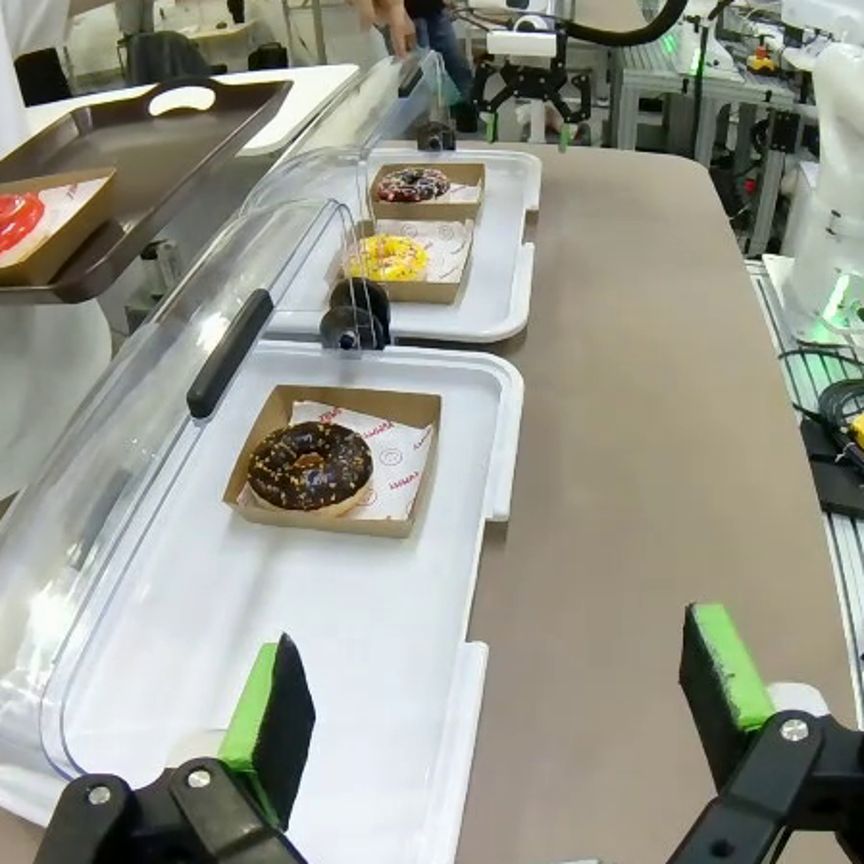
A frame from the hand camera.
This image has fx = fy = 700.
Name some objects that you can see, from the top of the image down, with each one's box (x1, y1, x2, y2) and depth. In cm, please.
1. black office chair: [119, 31, 216, 87]; 305.2 cm
2. clear plastic lid: [281, 48, 450, 165]; 64.0 cm
3. white plastic tray: [269, 148, 541, 343]; 68.7 cm
4. cardboard box: [369, 162, 485, 221]; 89.1 cm
5. chocolate donut: [377, 167, 450, 202]; 83.8 cm
6. cardboard box: [331, 221, 473, 304]; 68.8 cm
7. yellow donut: [346, 235, 427, 283]; 71.3 cm
8. cardboard box: [223, 385, 441, 539]; 55.9 cm
9. chocolate donut: [248, 421, 373, 516]; 50.8 cm

